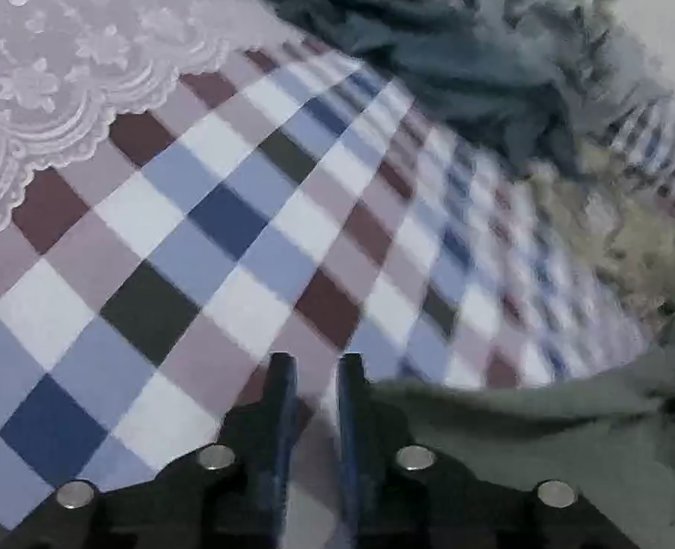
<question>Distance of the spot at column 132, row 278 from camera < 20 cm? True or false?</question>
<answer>True.</answer>
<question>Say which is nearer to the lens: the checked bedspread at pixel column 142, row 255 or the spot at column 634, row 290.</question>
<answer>Should be the checked bedspread at pixel column 142, row 255.</answer>
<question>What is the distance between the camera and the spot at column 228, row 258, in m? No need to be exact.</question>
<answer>It's roughly 0.16 m from the lens.</answer>
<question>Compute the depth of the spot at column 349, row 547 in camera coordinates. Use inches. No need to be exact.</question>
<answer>Approximately 5 in.</answer>
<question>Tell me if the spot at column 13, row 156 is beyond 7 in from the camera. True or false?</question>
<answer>False.</answer>
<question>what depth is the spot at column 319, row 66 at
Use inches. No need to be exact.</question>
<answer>It's about 11 in away.</answer>
